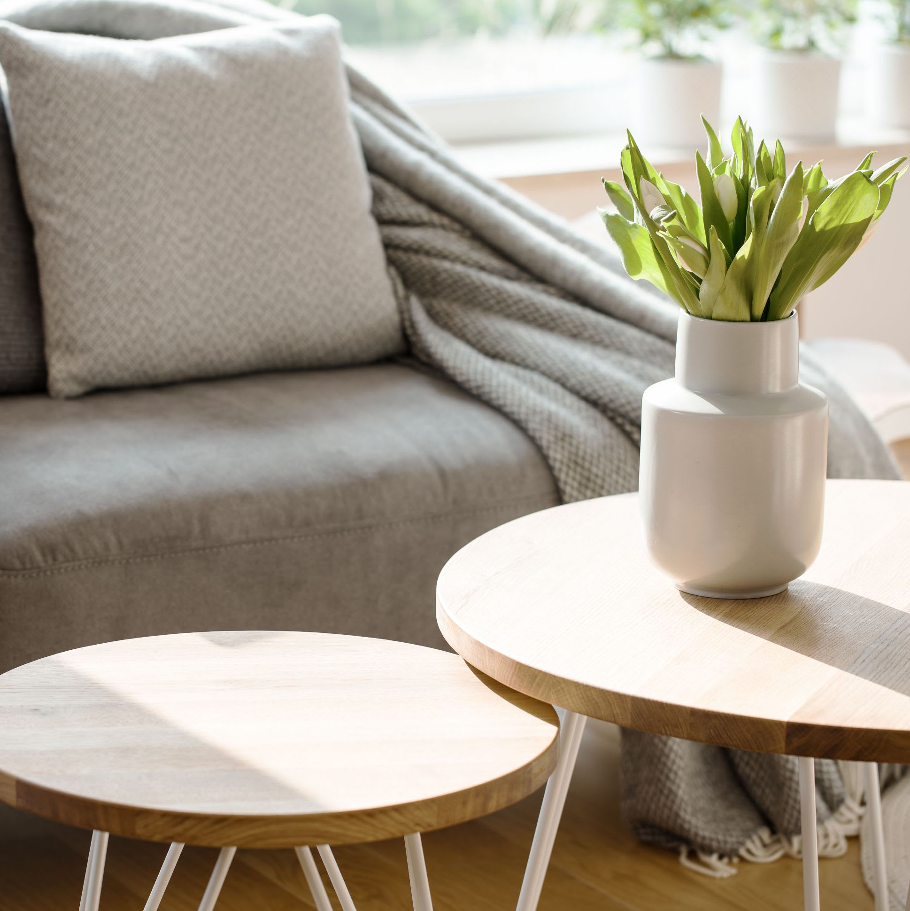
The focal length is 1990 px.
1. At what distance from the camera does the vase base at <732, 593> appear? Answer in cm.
Approximately 169.1 cm.
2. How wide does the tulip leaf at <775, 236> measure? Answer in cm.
Somewhere near 3.4 cm.
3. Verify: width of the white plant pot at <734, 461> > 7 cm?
yes
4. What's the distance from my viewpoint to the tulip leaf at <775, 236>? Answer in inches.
The tulip leaf at <775, 236> sits about 61.5 in away.
